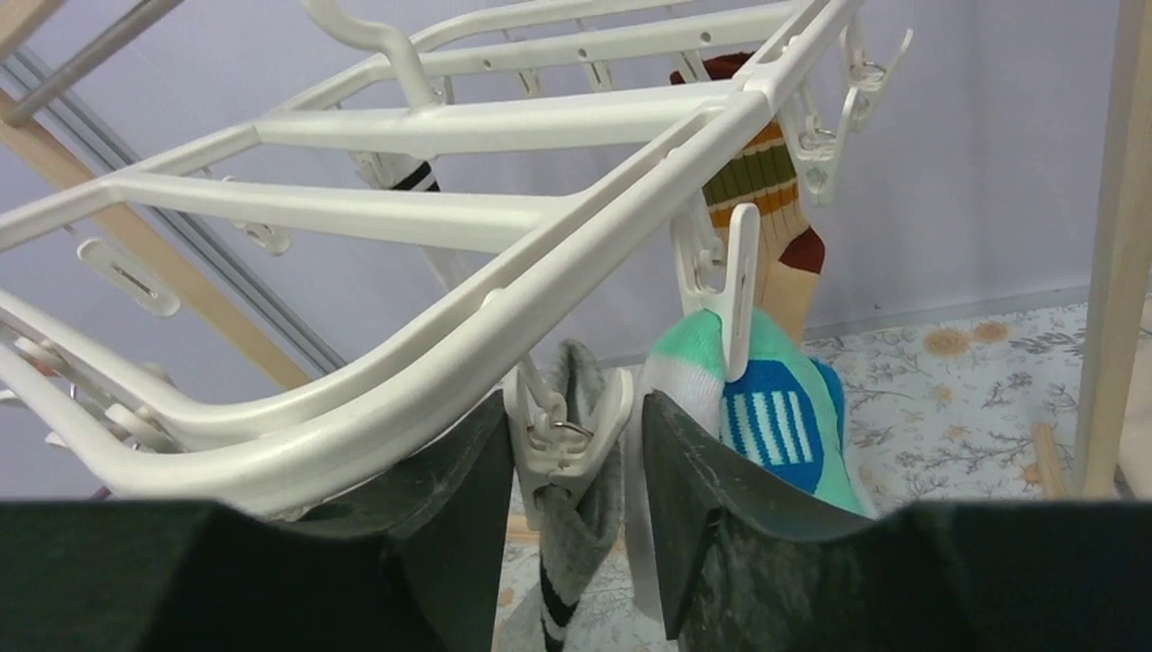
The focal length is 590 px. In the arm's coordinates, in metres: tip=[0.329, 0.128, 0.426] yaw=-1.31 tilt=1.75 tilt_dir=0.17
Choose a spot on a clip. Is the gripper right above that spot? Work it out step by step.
Clip: pixel (571, 428)
Spot straight below the gripper: (578, 404)
Offset right in the picture ≈ 0.000 m
Offset up in the picture ≈ -0.009 m
Picture right, in the arm's axes = (cos(yaw), sin(yaw)) = (cos(-1.31), sin(-1.31)) = (0.258, -0.966)
Picture up, in the arm's axes = (-sin(yaw), cos(yaw)) = (0.966, 0.258)
Move = offset right · picture right + offset up · picture up = 0.000 · (0.258, -0.966) + (-0.009) · (0.966, 0.258) = (-0.009, -0.002) m
Target = tip + move = (0.329, 0.128) + (-0.009, -0.002) = (0.320, 0.126) m
Length of the move = √((-0.009)² + (-0.002)²) = 0.009 m
Lined up (within 0.02 m)? 0.009 < 0.02, so yes
